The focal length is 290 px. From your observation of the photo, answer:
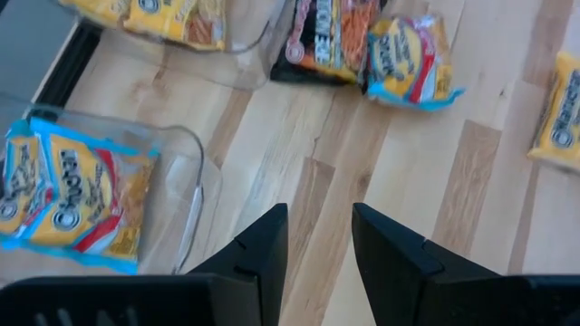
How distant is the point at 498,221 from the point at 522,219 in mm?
28

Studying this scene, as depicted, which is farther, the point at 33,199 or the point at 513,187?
the point at 513,187

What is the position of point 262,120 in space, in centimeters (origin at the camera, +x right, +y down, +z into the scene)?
(-3.9, -5.8, 37.7)

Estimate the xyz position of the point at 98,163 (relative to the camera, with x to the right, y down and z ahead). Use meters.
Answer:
(-0.197, -0.003, 0.294)

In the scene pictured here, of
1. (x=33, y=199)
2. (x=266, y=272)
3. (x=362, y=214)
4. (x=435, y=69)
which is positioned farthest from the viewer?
(x=435, y=69)

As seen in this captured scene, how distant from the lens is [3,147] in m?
0.333

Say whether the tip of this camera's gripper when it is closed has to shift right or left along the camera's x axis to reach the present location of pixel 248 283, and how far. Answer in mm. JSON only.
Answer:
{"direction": "left", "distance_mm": 18}

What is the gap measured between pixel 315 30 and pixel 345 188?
19.5 cm

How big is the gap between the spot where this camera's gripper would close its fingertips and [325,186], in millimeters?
251

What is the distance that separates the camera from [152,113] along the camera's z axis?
15.06 inches

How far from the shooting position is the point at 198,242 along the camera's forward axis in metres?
0.349

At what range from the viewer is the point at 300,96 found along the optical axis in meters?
0.382

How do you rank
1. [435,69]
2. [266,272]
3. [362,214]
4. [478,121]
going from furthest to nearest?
1. [478,121]
2. [435,69]
3. [362,214]
4. [266,272]

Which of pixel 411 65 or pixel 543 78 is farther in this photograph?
pixel 543 78

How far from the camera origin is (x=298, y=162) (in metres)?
0.365

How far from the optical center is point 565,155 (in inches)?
13.19

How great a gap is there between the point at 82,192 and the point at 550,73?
1.870 feet

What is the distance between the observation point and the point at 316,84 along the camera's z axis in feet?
1.227

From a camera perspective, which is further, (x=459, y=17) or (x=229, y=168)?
(x=459, y=17)

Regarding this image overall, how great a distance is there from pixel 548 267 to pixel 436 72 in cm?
26.0

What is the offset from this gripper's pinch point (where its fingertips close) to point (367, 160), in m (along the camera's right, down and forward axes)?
(0.082, -0.026, 0.254)

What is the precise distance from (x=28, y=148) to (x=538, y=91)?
0.621 meters

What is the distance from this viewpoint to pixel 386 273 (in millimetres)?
76

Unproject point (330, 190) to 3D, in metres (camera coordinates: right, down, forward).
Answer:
(0.046, 0.030, 0.358)

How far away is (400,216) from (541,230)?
16.7 cm

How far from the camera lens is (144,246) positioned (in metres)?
0.350

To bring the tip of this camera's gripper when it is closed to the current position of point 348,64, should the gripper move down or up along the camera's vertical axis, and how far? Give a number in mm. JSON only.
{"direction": "up", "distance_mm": 139}
